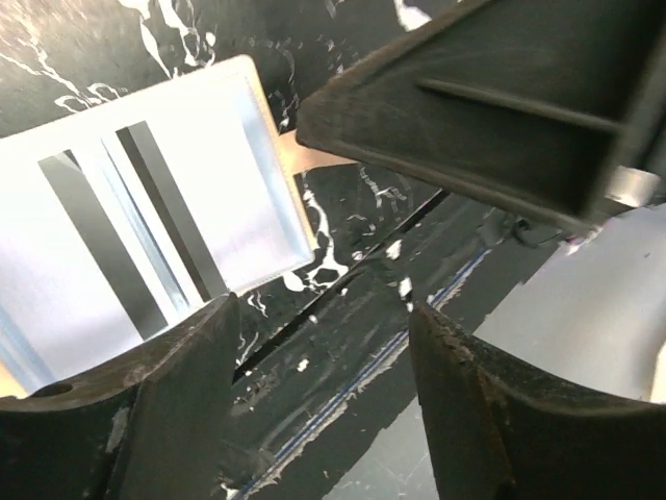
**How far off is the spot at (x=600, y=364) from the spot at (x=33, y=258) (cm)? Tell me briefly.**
I'd say 59.9cm.

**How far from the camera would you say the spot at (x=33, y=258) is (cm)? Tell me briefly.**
I'd estimate 16.8cm.

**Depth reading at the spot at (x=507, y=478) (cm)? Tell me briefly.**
Its depth is about 7.3cm.

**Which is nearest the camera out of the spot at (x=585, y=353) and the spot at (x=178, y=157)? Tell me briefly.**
The spot at (x=178, y=157) is closer to the camera.

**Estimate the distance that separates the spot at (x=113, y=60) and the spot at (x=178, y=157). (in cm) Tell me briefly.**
4.4cm or so.

